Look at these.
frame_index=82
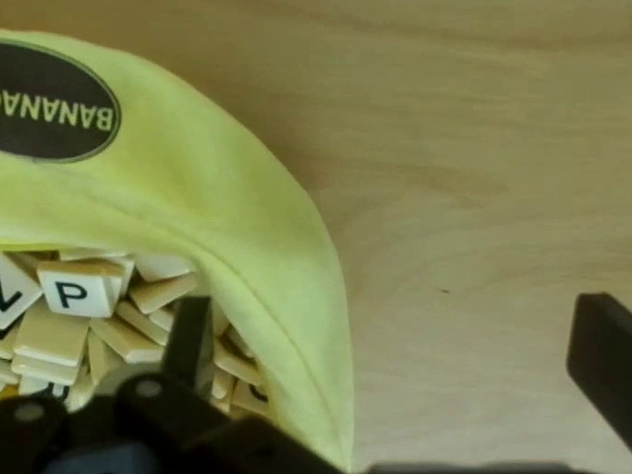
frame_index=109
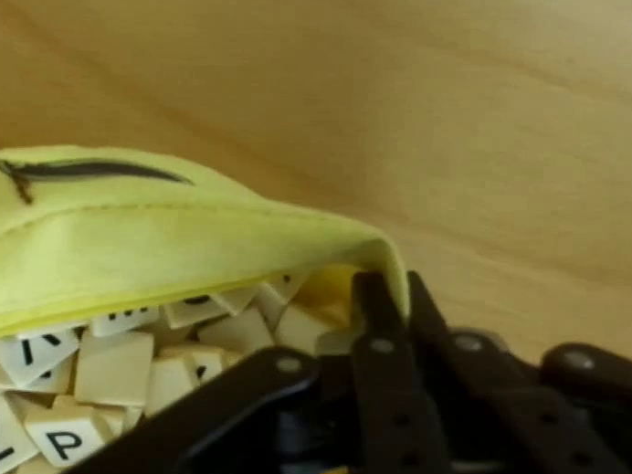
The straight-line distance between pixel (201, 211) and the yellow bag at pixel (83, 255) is 2.8 centimeters.
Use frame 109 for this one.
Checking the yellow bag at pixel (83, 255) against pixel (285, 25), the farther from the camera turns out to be pixel (285, 25).
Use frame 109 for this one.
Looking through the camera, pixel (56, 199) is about 14.2 centimeters away.
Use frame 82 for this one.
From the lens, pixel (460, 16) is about 19.9 centimeters away.
